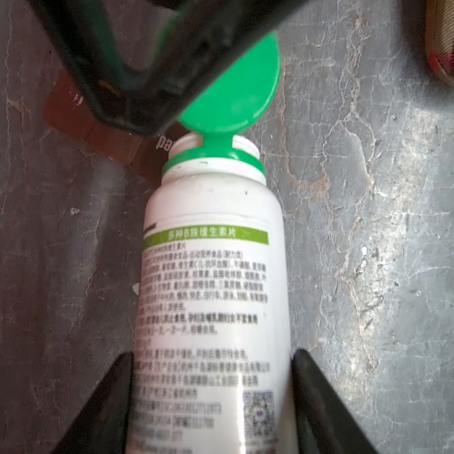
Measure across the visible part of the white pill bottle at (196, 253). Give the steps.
Actual size ≈ 4.4 cm
Edges: (142, 253), (284, 253)
Apparent size = 284 - 142 = 142 px
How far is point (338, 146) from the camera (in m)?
0.174
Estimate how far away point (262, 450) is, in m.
0.070
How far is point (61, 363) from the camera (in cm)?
19.2
